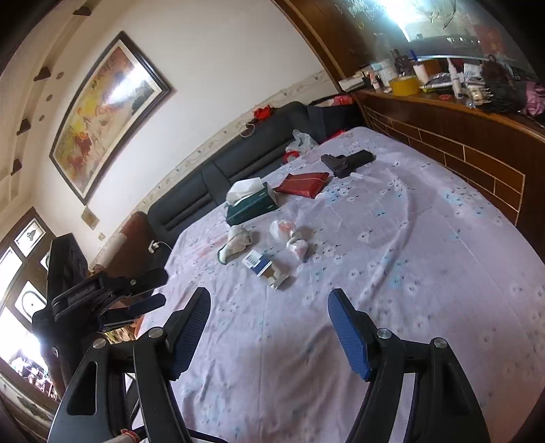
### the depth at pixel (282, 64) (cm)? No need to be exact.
about 126 centimeters

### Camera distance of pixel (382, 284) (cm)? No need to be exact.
about 25 centimeters

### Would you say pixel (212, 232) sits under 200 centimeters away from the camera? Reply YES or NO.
YES

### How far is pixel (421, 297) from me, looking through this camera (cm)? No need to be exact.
about 20 centimeters

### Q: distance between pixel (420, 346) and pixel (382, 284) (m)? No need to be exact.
about 0.21 meters

